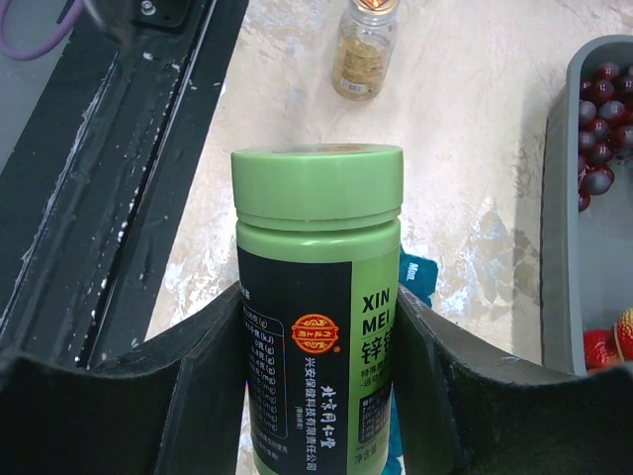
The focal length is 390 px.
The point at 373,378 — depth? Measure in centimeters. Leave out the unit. 11.3
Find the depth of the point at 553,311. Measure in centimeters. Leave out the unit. 29.0
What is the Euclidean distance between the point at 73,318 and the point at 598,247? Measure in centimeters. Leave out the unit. 43.9
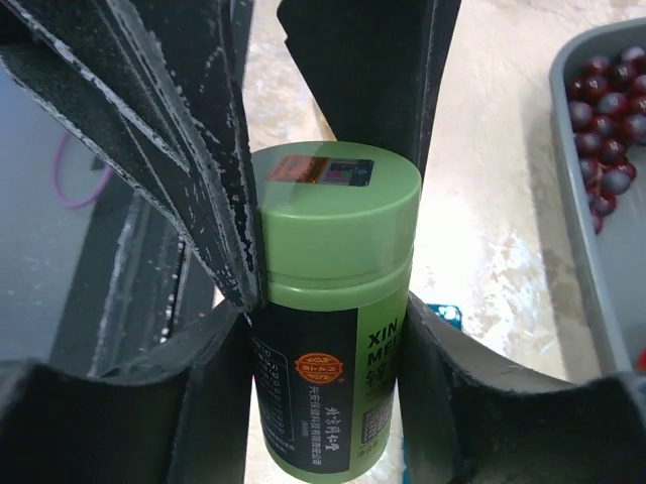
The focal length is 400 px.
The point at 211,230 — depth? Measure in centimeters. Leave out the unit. 8.3
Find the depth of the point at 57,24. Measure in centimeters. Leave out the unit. 6.8
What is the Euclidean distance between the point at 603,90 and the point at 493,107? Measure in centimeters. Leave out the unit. 9.6
